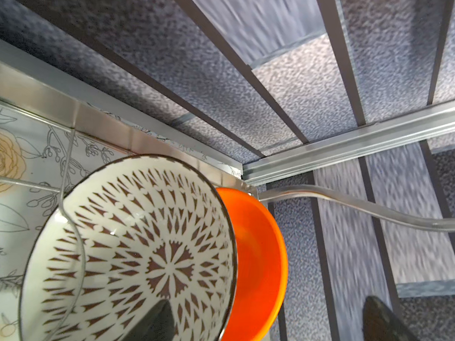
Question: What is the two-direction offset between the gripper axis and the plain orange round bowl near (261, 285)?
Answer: 4 millimetres left, then 65 millimetres down

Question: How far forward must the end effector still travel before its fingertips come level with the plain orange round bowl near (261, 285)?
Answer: about 65 millimetres

